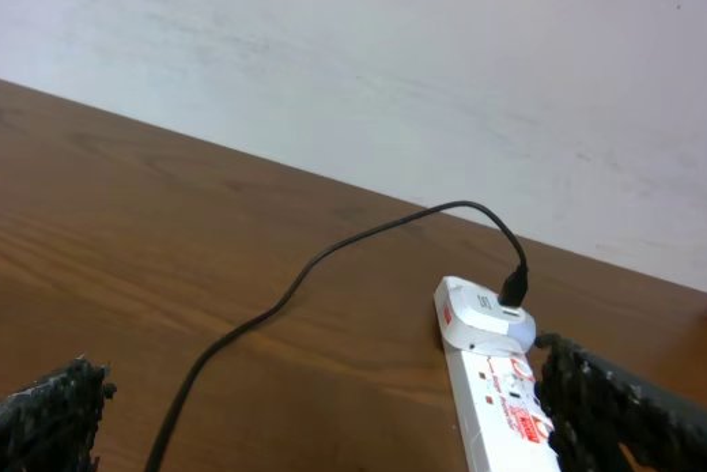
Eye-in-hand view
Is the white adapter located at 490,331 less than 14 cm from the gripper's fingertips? No.
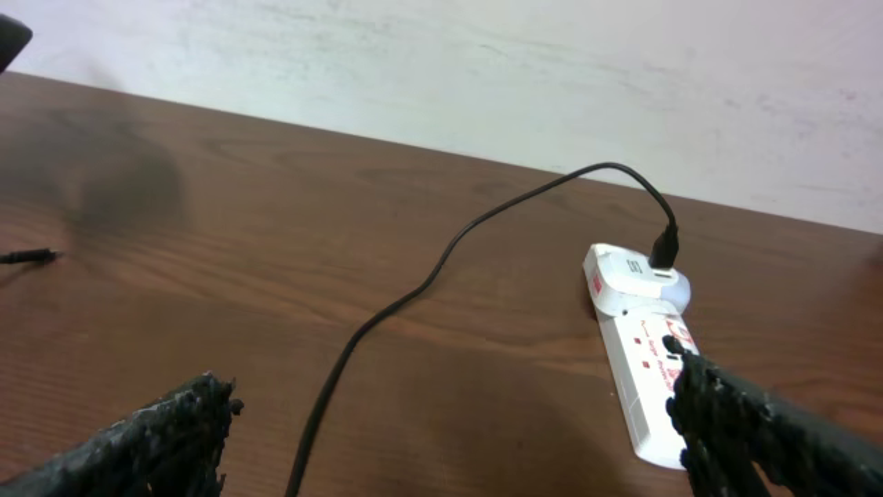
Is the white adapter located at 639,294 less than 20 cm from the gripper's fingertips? No.
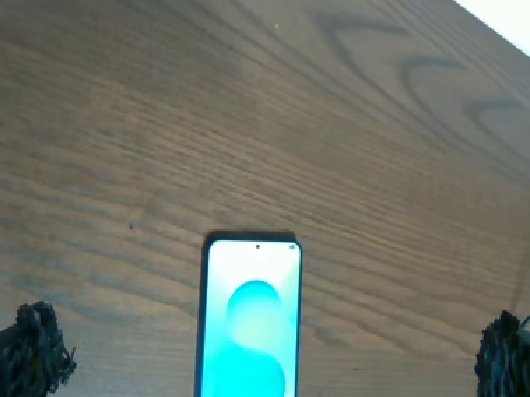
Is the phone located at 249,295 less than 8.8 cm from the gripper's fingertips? No.
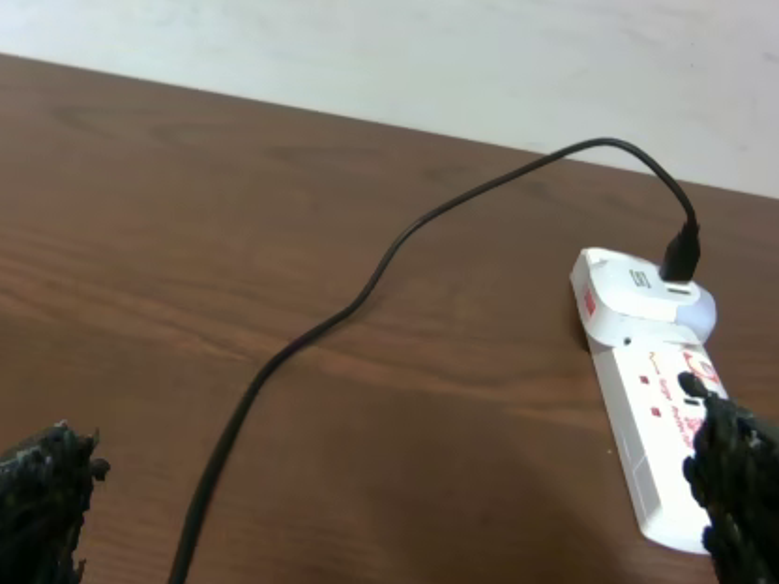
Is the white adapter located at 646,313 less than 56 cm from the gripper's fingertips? Yes.
